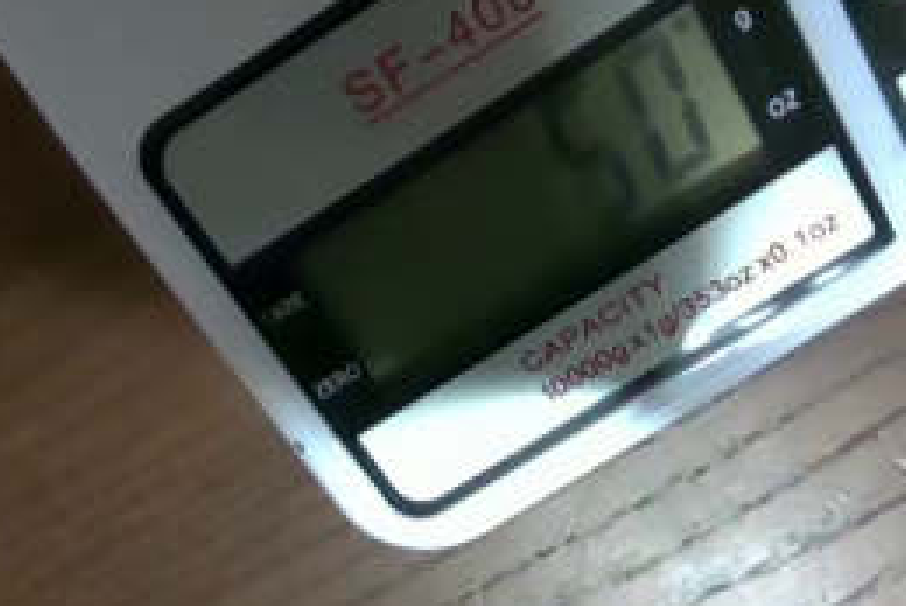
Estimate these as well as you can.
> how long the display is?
5.1 cm.
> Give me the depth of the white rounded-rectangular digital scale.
12.3 cm.
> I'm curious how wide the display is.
2.1 cm.
